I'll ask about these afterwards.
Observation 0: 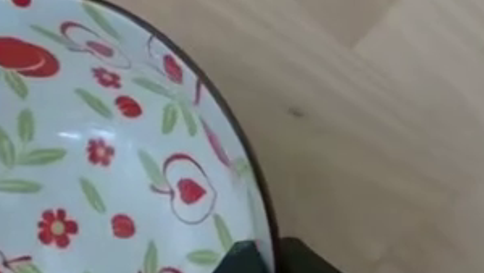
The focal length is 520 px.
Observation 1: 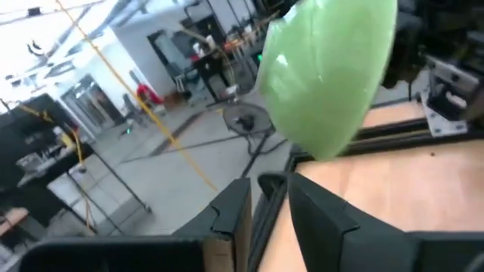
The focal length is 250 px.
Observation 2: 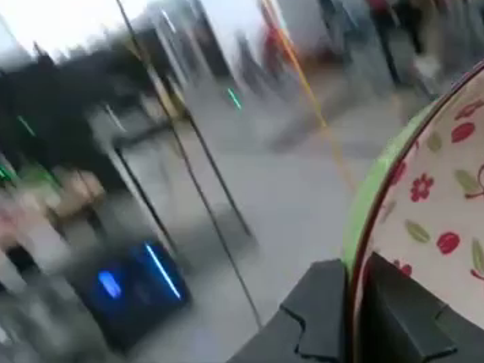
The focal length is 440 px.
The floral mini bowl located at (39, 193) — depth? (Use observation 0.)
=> 14.6 centimeters
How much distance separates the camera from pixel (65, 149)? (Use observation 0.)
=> 14.3 centimeters
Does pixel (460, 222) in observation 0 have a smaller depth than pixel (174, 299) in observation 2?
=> Yep
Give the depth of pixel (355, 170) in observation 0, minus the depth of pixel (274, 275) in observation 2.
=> -237.4 centimeters
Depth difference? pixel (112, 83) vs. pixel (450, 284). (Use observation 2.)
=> 252.6 centimeters
